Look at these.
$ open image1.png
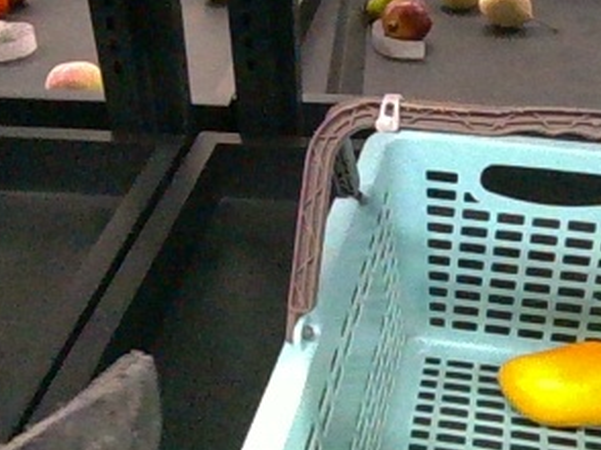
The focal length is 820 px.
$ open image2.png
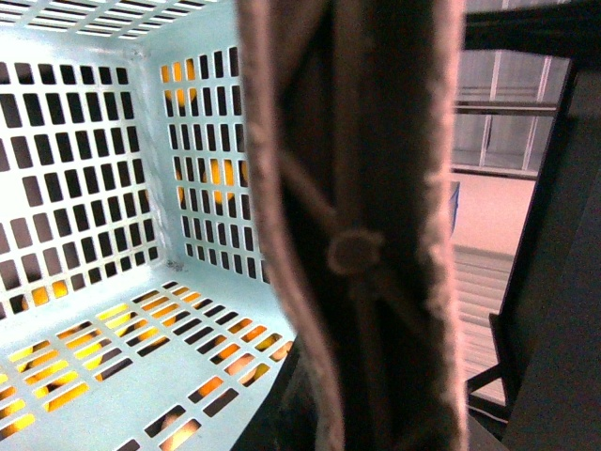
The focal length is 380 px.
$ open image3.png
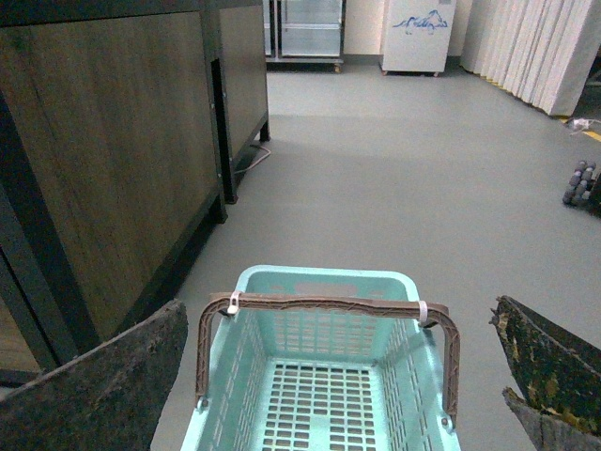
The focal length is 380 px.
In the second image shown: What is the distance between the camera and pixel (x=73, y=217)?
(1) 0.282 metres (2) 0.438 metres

(1) 0.282 metres

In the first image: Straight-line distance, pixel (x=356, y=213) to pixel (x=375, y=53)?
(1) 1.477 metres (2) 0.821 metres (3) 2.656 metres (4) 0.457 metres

(2) 0.821 metres

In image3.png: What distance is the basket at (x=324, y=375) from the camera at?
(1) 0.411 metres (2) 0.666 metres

(2) 0.666 metres

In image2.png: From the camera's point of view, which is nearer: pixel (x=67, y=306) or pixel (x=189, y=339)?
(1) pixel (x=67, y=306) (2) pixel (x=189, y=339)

(1) pixel (x=67, y=306)

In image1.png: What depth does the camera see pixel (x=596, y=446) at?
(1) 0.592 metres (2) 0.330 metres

(1) 0.592 metres

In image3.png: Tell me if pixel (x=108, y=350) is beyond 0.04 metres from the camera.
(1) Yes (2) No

(1) Yes

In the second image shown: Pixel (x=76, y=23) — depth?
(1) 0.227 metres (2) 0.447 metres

(1) 0.227 metres

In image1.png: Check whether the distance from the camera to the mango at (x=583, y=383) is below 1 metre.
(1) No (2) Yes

(2) Yes

